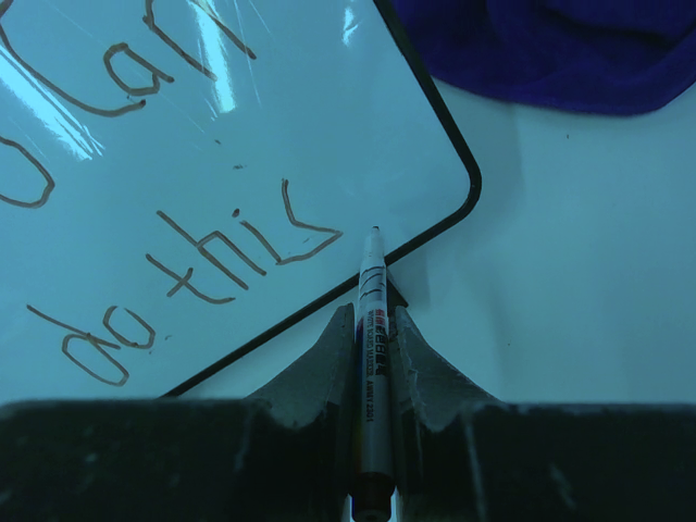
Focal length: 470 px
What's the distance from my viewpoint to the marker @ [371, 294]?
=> 159 mm
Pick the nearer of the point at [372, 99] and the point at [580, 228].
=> The point at [372, 99]
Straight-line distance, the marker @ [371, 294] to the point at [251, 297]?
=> 115 mm
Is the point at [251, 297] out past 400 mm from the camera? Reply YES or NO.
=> NO
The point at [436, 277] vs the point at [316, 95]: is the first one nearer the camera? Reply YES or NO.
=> NO
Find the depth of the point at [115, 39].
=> 198 mm
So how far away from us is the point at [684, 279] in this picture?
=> 223 mm
